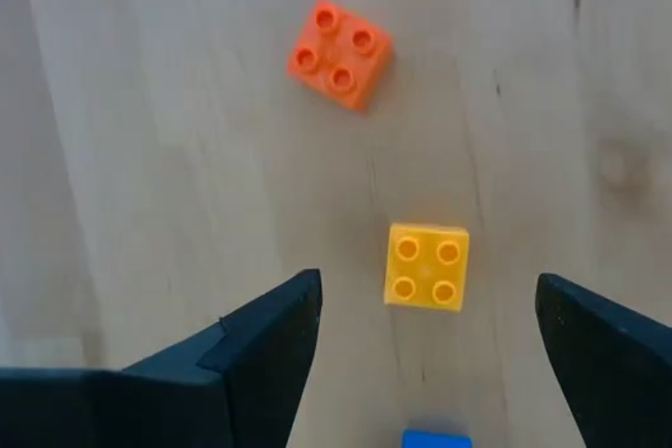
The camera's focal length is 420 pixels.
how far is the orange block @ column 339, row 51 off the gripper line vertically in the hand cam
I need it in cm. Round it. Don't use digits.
Up: six centimetres.
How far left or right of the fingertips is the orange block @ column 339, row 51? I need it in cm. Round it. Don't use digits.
Left: three centimetres.
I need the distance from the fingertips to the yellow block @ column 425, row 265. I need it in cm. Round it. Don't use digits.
Six centimetres.
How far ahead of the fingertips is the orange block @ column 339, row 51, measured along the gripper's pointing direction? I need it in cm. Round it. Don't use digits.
Eight centimetres.
